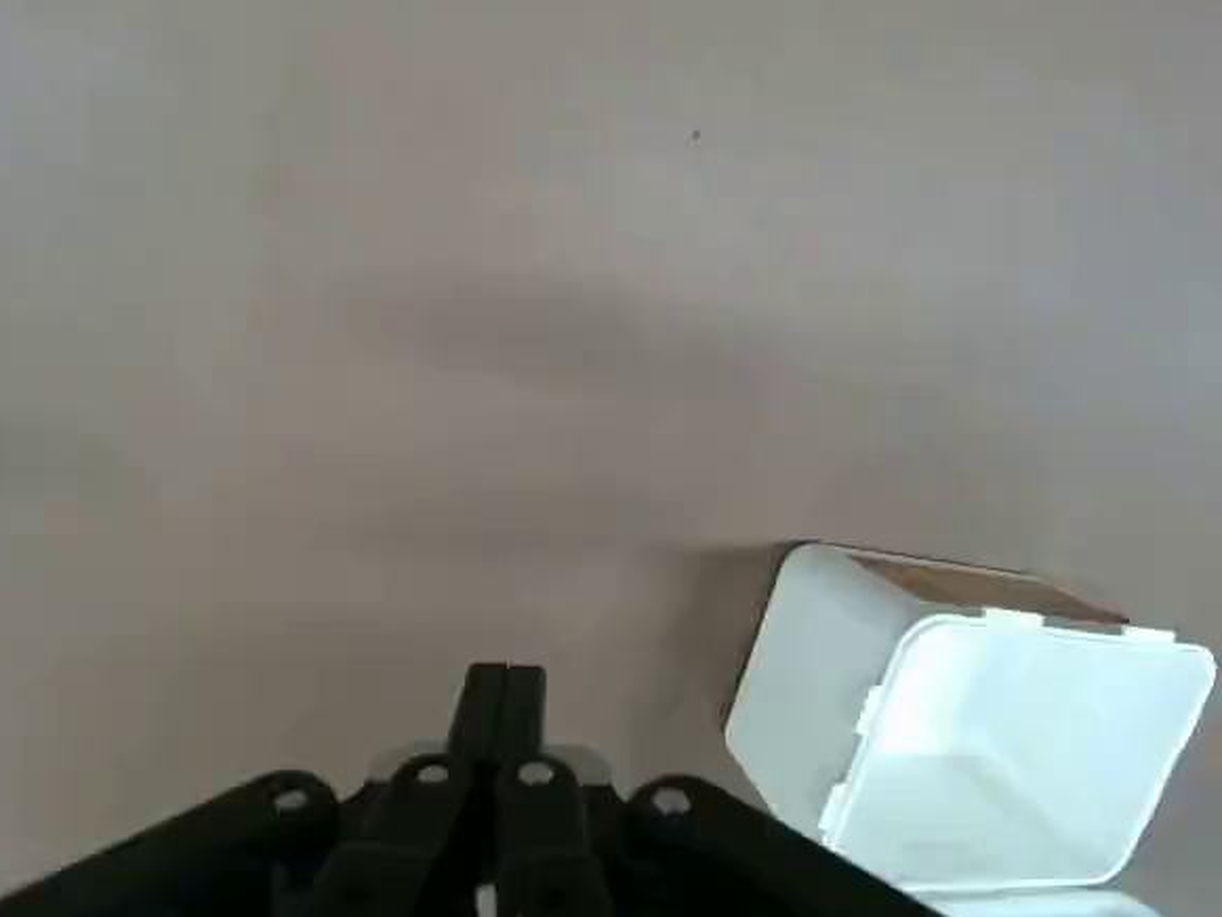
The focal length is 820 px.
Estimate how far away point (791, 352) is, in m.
0.414
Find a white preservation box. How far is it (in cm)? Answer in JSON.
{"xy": [966, 749], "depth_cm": 52.4}
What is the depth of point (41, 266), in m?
0.306
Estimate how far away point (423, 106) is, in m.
0.330
